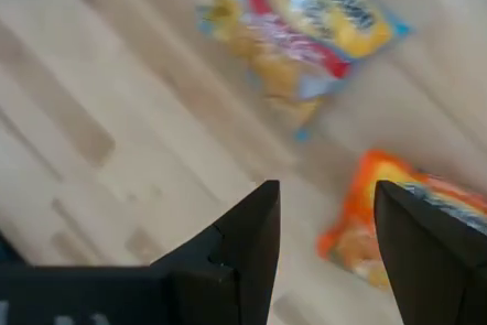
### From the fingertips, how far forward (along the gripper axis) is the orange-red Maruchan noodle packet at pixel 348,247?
0.135 m.

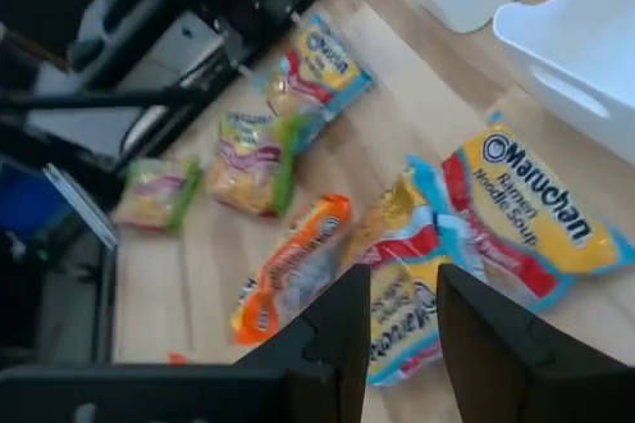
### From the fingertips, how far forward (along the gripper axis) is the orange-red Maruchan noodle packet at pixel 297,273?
0.169 m.

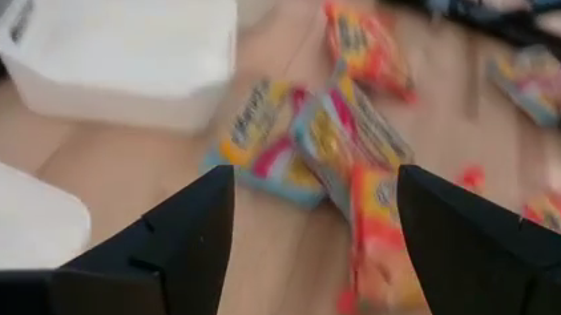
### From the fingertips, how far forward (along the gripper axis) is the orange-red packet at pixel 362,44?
0.434 m.

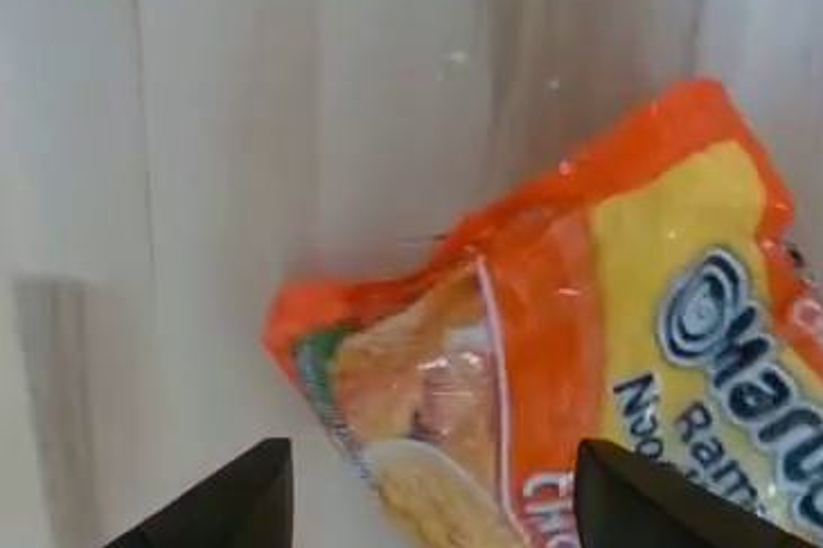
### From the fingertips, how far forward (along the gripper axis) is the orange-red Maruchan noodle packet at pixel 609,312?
0.037 m.

